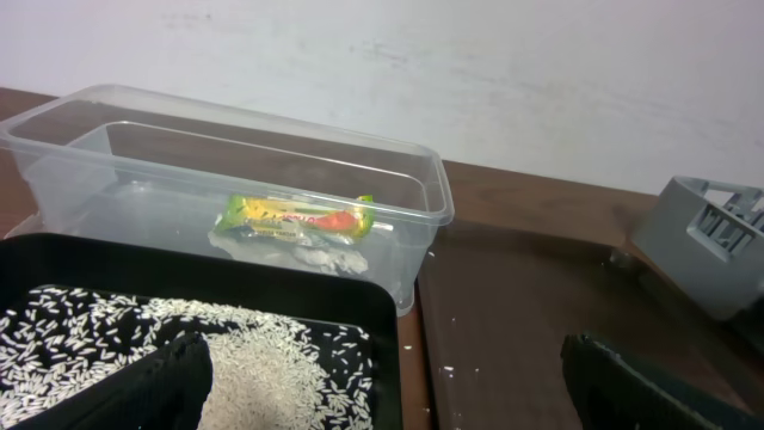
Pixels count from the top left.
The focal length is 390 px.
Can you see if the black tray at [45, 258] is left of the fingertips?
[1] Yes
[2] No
[1] Yes
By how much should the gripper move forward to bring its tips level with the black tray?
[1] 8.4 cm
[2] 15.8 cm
[2] 15.8 cm
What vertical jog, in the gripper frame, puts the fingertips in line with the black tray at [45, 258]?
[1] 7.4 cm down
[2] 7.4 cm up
[1] 7.4 cm down
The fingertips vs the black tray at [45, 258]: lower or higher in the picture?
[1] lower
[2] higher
[1] lower
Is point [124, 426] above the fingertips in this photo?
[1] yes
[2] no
[2] no
